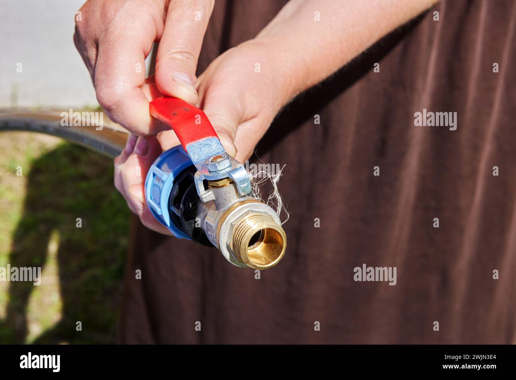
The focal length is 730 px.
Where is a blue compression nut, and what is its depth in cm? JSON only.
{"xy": [164, 187], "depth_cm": 36.2}
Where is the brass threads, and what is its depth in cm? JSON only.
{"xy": [260, 242], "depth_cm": 34.2}
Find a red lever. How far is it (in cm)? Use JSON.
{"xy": [182, 119], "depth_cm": 35.3}
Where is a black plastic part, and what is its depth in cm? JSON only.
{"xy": [187, 206], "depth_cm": 35.6}
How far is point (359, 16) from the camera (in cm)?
46.8
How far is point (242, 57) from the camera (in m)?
0.433
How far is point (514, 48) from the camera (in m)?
0.520
